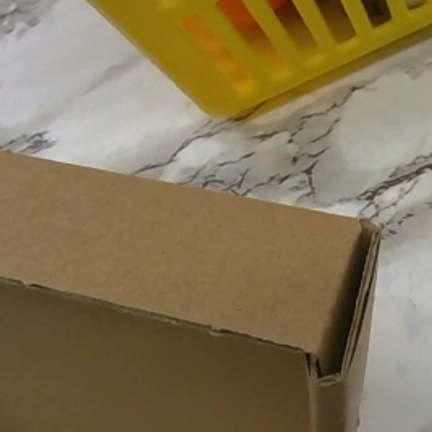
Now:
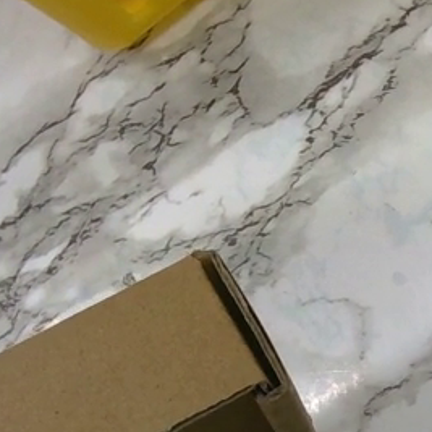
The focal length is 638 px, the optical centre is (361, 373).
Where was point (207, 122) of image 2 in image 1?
[277, 192]
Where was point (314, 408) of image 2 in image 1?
out of view
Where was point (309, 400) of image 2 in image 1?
out of view
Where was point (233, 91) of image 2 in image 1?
[307, 171]
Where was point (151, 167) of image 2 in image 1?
hidden
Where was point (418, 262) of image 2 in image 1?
[423, 359]
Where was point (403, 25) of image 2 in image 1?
out of view
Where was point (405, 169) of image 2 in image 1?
out of view
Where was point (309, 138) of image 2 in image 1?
hidden
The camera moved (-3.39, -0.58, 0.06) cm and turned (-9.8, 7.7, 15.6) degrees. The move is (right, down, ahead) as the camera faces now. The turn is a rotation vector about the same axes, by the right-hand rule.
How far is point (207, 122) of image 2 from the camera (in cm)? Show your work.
Match in image 1: (277, 192)
Lens distortion: small
Corrected for the turn = (277, 192) rotated by (9.8, -7.7, -15.6) degrees = (114, 105)
Disparity in x = 114 − 207 = -93 px
Pixels from centre = 114 − 361 = -247 px
Depth = (focal length × move right − pixels from centre × move ahead) ÷ disparity = (638 × (-3.39) − (-247) × 0.06) ÷ (-93) = (-2162.82 − (-14.82)) ÷ (-93) = -2148 ÷ (-93) = 23.1 cm
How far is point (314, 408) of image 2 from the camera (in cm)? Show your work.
Match in image 1: out of view, so can't triangulate
Depth ≈ 21.7 cm
